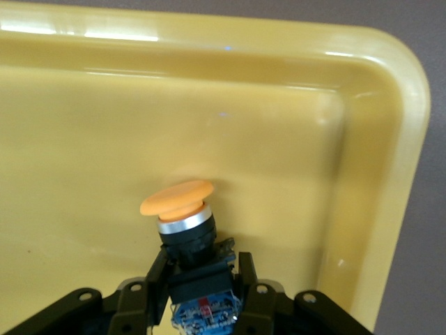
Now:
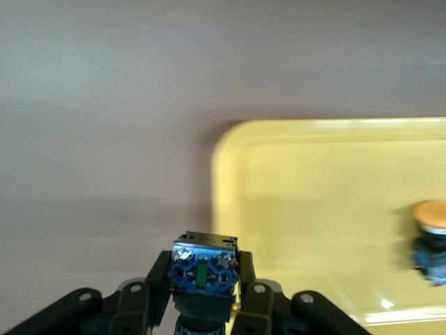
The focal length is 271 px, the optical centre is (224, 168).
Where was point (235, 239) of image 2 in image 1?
moved
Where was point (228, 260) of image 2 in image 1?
moved
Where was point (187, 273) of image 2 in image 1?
moved
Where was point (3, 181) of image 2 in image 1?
out of view
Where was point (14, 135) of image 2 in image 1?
out of view
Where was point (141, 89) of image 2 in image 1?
out of view
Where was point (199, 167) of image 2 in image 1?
out of view
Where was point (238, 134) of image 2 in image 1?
out of view
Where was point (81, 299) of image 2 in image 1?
on the gripper
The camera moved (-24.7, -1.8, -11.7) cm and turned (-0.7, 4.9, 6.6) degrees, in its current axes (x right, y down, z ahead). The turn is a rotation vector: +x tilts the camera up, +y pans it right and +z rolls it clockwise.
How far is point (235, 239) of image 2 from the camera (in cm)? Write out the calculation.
In image 1: it moved, so can't triangulate
Depth by eye: about 16.4 cm
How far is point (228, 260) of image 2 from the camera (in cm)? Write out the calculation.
In image 1: it moved, so can't triangulate
Depth by eye: about 14.2 cm
